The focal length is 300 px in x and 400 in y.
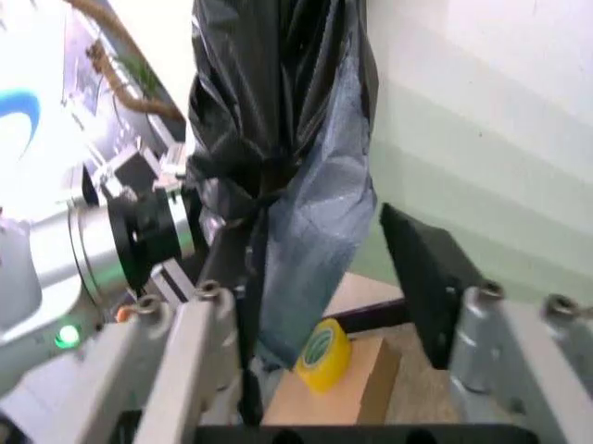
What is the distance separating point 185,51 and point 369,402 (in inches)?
25.33

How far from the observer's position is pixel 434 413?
0.502 metres

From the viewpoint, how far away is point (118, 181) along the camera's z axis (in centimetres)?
104.6

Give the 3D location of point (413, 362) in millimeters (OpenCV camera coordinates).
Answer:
(244, 205, 599)

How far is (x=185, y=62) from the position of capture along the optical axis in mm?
654

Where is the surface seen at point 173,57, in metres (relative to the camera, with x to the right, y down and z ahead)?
(-0.264, -0.282, 0.667)

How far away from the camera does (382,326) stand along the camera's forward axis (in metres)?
0.720

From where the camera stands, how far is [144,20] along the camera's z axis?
669mm

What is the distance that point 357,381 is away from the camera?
56.6 cm

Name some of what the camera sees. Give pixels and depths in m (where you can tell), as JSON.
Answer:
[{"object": "cardboard box", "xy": [348, 393], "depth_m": 0.564}, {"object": "yellow tape roll", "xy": [324, 353]}]

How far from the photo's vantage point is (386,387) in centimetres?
57.1

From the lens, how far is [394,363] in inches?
23.46
